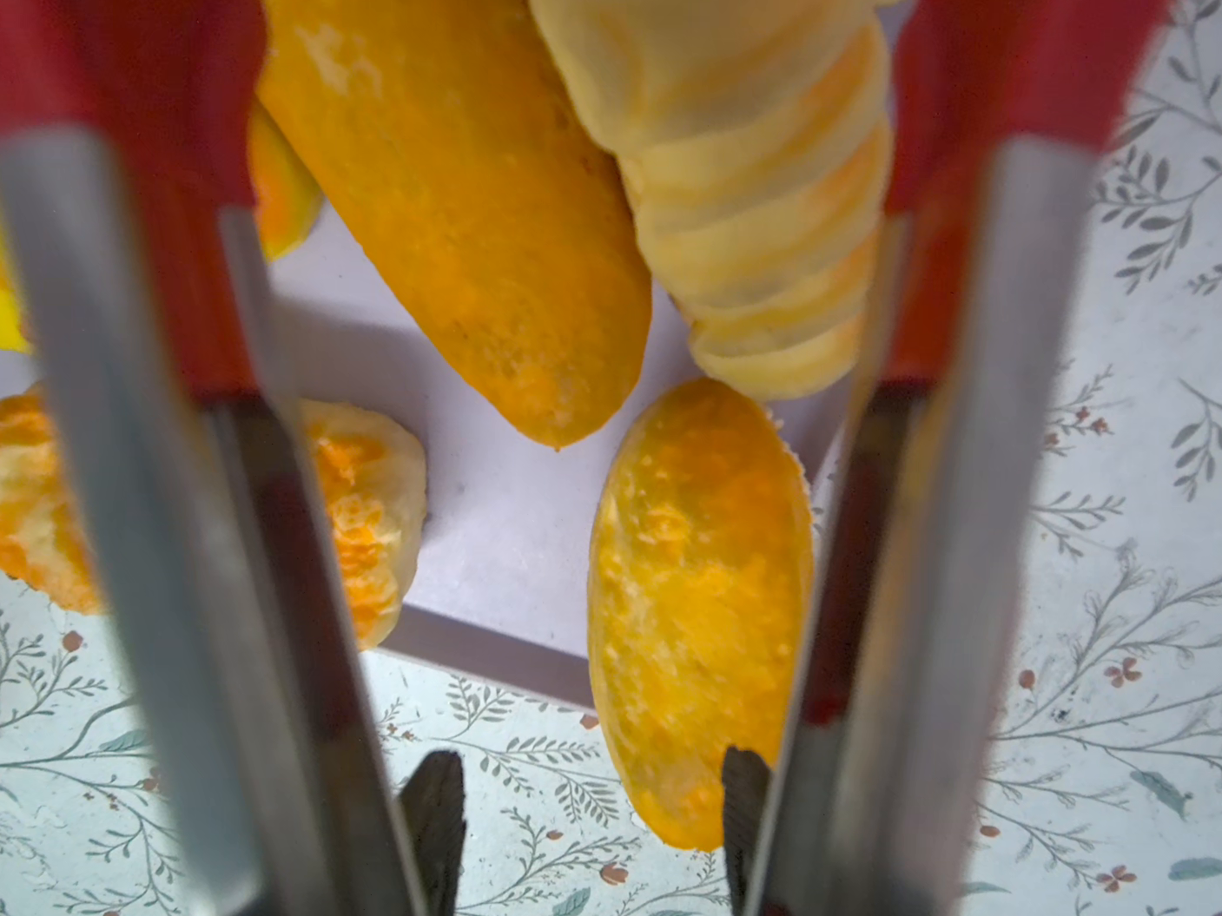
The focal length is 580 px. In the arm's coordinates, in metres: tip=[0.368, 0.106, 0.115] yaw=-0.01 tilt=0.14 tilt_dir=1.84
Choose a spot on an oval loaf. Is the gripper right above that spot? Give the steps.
Oval loaf: pixel (696, 594)
Where the gripper would land: (596, 576)
Error right in the image: about 0.023 m
Error up in the image: about 0.006 m, ignoring height (the point only appears below the landing spot because of the viewpoint)
Image right, in the arm's axes = (cos(yaw), sin(yaw)) = (cos(-0.01), sin(-0.01)) = (1.000, -0.010)
Image up, in the arm's axes = (-sin(yaw), cos(yaw)) = (0.010, 1.000)
Move = error right * image right + error up * image up = 0.023 * (1.000, -0.010) + 0.006 * (0.010, 1.000) = (0.023, 0.006) m
New position = tip + move = (0.368, 0.106) + (0.023, 0.006) = (0.391, 0.112) m
Distance to move = sqrt(0.023^2 + 0.006^2) = 0.024 m
Lined up (within 0.02 m)? 0.024 >= 0.02, so no
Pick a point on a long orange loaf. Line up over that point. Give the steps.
Long orange loaf: pixel (452, 180)
Where the gripper would land: (596, 576)
Error right in the image: about -0.025 m
Error up in the image: about 0.087 m
Image right, in the arm's axes = (cos(yaw), sin(yaw)) = (cos(-0.01), sin(-0.01)) = (1.000, -0.010)
Image up, in the arm's axes = (-sin(yaw), cos(yaw)) = (0.010, 1.000)
Move = error right * image right + error up * image up = -0.025 * (1.000, -0.010) + 0.087 * (0.010, 1.000) = (-0.024, 0.087) m
New position = tip + move = (0.368, 0.106) + (-0.024, 0.087) = (0.344, 0.193) m
Distance to move = sqrt((-0.024)^2 + 0.087^2) = 0.090 m
Lined up before the move (within 0.02 m)? 0.090 >= 0.02, so no
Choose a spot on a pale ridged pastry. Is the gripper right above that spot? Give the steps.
Pale ridged pastry: pixel (758, 171)
Where the gripper would land: (596, 576)
Error right in the image: about 0.024 m
Error up in the image: about 0.087 m
Image right, in the arm's axes = (cos(yaw), sin(yaw)) = (cos(-0.01), sin(-0.01)) = (1.000, -0.010)
Image up, in the arm's axes = (-sin(yaw), cos(yaw)) = (0.010, 1.000)
Move = error right * image right + error up * image up = 0.024 * (1.000, -0.010) + 0.087 * (0.010, 1.000) = (0.025, 0.087) m
New position = tip + move = (0.368, 0.106) + (0.025, 0.087) = (0.393, 0.193) m
Distance to move = sqrt(0.025^2 + 0.087^2) = 0.091 m
Lined up (within 0.02 m)? 0.091 >= 0.02, so no
